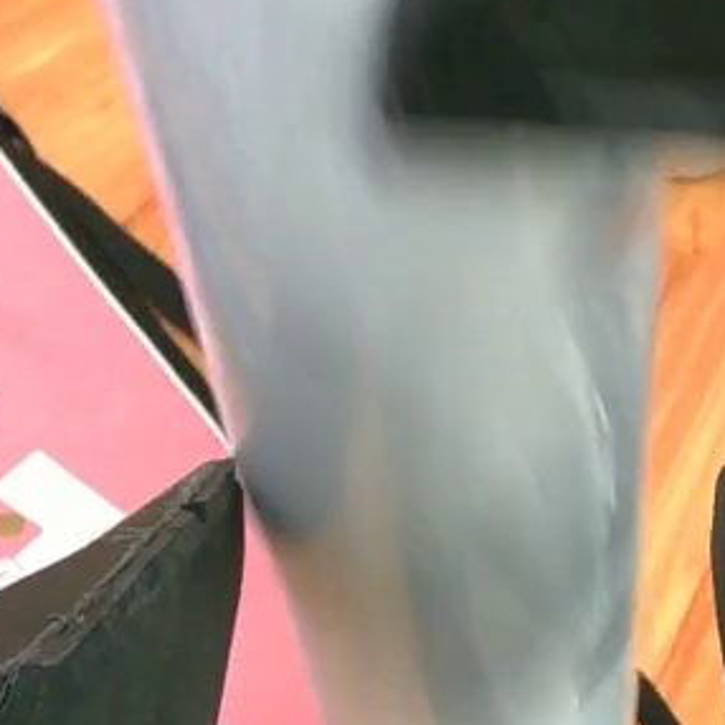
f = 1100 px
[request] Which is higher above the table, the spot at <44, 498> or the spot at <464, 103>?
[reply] spot at <464, 103>
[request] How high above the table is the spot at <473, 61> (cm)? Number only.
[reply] 35.7
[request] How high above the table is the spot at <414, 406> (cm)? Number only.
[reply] 31.4
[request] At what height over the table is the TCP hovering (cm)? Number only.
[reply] 28.1
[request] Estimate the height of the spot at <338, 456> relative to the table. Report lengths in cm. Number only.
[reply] 30.3
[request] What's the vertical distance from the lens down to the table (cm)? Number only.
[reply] 40.9
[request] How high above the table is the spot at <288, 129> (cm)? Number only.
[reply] 33.8
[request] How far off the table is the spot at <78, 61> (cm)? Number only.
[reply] 0.0
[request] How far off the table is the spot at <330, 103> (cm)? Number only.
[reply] 34.2
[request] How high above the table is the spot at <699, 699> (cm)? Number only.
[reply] 0.0
